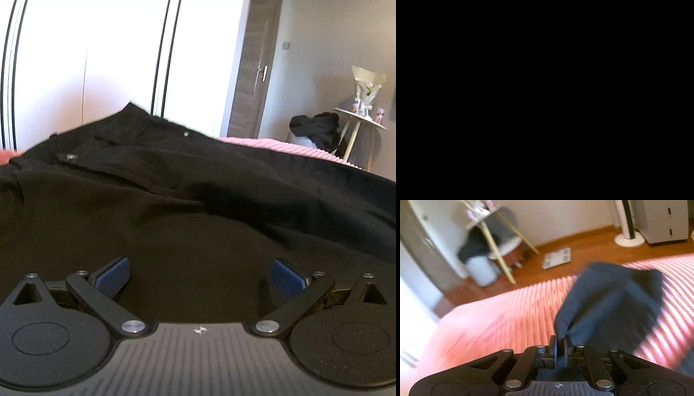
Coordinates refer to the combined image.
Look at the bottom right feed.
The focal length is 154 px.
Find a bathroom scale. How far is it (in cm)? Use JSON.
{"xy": [557, 257], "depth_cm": 148.0}
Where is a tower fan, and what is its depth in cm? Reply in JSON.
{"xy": [626, 207], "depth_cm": 102.3}
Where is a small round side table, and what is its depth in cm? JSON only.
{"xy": [484, 216], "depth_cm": 109.9}
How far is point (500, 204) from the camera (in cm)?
115.5
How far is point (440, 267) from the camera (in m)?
2.102
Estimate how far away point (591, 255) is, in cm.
131.3
